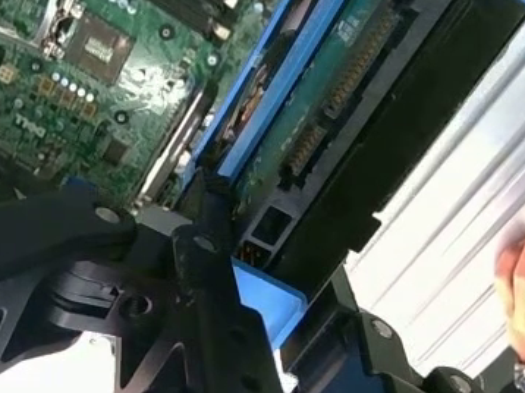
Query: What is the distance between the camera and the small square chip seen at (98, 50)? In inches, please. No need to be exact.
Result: The distance between the lens and the small square chip seen at (98, 50) is 17 inches.
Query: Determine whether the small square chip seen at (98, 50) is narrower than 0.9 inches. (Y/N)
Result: N
